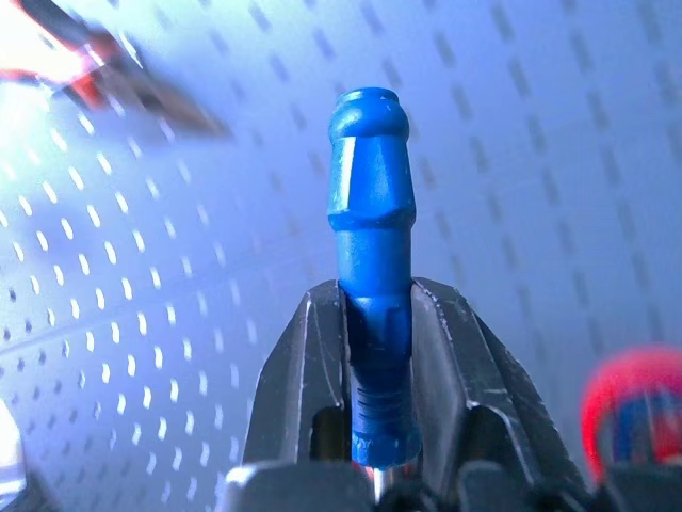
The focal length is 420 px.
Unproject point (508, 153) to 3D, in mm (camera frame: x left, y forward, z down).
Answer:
(-73, 180, -46)

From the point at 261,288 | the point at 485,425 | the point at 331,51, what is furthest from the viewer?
the point at 261,288

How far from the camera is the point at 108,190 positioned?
0.774ft

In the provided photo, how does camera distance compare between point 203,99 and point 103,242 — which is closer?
point 203,99

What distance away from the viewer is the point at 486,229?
18.9cm

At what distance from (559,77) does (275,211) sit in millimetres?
141

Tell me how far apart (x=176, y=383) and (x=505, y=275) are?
201 millimetres

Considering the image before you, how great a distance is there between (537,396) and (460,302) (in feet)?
0.078

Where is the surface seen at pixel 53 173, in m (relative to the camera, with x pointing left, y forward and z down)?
(0.167, 0.242, -0.050)

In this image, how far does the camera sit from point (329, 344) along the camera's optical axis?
0.243 feet

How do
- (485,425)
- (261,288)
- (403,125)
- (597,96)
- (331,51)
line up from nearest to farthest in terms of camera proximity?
(485,425) < (403,125) < (597,96) < (331,51) < (261,288)

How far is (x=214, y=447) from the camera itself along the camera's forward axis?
0.848 feet

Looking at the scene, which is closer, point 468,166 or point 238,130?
point 468,166

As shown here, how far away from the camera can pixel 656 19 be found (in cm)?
15.7

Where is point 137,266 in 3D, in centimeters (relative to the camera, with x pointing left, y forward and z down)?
(11.8, 24.5, 0.4)

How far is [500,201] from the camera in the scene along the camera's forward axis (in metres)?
0.185

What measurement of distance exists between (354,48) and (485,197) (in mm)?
91

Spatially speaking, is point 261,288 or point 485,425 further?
point 261,288

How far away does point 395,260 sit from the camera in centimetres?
9.3

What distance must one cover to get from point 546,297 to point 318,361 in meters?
0.150

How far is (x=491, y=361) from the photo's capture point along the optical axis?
7.0cm

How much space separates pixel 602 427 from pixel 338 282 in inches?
6.60

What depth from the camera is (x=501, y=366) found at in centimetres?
7.0
